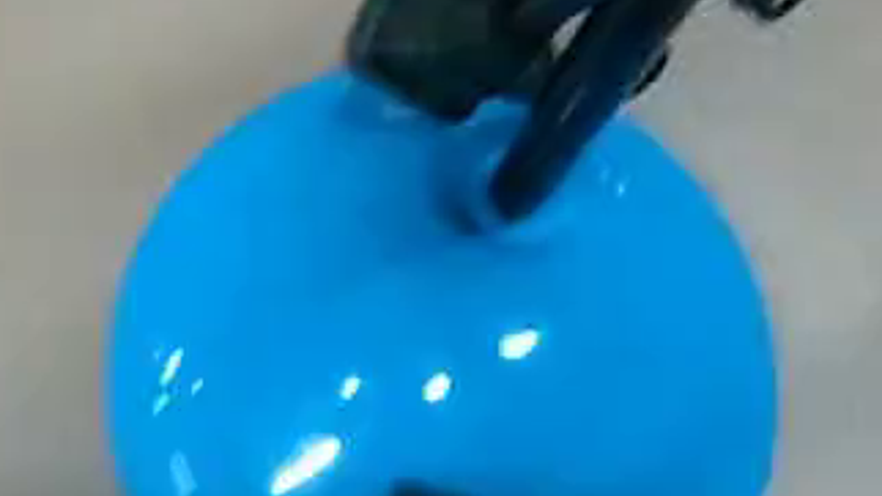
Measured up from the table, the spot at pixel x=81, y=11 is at 0.0 cm.
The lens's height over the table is 22.1 cm.
